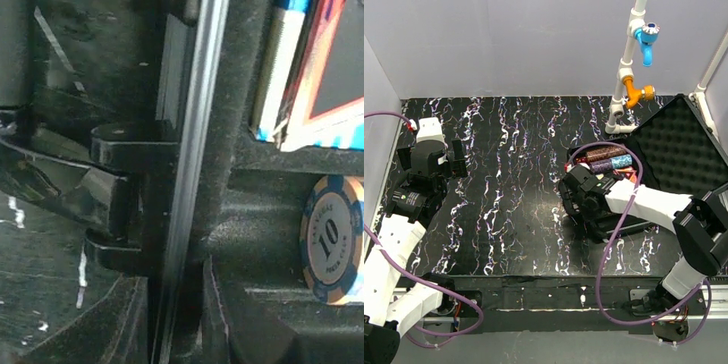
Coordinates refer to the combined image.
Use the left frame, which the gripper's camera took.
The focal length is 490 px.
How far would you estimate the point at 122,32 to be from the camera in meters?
0.141

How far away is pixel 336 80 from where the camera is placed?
126mm

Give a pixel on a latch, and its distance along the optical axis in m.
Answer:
(115, 197), 0.129 m

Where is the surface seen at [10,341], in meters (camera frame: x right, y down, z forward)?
(-0.064, 0.060, 0.182)

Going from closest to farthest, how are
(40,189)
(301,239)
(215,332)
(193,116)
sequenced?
(215,332) → (193,116) → (40,189) → (301,239)

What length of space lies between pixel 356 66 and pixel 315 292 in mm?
71

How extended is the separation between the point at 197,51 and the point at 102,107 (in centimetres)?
5.4

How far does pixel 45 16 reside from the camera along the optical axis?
135 millimetres

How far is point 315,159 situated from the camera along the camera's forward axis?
137mm

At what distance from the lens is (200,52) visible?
0.102 metres

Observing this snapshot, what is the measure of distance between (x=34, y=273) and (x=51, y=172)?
2.14 inches

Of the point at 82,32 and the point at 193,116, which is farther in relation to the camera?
the point at 82,32

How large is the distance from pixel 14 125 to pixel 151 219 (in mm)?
45

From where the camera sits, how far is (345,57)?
0.407 feet

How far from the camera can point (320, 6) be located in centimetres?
11.9

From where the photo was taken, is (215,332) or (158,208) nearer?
(215,332)

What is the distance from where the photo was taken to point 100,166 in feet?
0.431

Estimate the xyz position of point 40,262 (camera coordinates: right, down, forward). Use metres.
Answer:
(-0.049, 0.028, 0.170)
